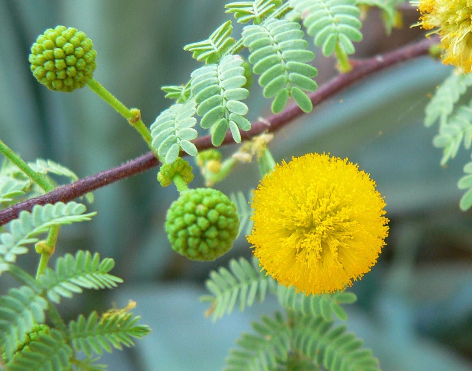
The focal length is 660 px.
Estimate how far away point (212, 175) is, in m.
0.068
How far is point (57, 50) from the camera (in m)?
0.053
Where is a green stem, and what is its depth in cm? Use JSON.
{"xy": [122, 110], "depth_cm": 5.4}
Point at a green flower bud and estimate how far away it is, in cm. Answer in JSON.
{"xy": [202, 224], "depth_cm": 5.0}
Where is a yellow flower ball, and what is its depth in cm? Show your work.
Pixel: (318, 223)
Opposite edges: (315, 153), (320, 292)
Span in pixels = sqrt((320 - 315)^2 + (292 - 153)^2) = 139 px
True span: about 1.1 cm
Distance from the camera = focal length * true span / span in pixels = 660 * 1.1 / 139 = 5.2 cm
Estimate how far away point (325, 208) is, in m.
0.053
